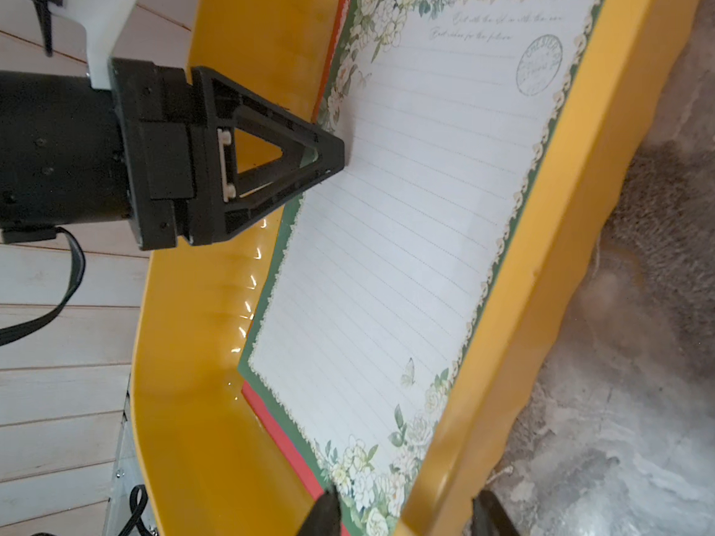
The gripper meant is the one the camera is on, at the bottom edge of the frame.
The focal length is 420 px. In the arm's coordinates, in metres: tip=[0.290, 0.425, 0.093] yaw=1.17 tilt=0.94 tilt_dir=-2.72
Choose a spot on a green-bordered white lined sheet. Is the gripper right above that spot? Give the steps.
Green-bordered white lined sheet: pixel (417, 205)
Where the gripper would land: (426, 510)
Error right in the image ≈ -0.058 m
Error up in the image ≈ 0.093 m
Image right, in the arm's axes = (cos(yaw), sin(yaw)) = (cos(1.17), sin(1.17)) = (0.390, 0.921)
Image up, in the arm's axes = (-sin(yaw), cos(yaw)) = (-0.921, 0.390)
Move = error right * image right + error up * image up = -0.058 * (0.390, 0.921) + 0.093 * (-0.921, 0.390) = (-0.108, -0.017) m
Goal = tip + move = (0.290, 0.425) + (-0.108, -0.017) = (0.182, 0.408) m
Distance to move = sqrt((-0.108)^2 + (-0.017)^2) = 0.109 m
Lined up (within 0.02 m)? 0.109 >= 0.02, so no
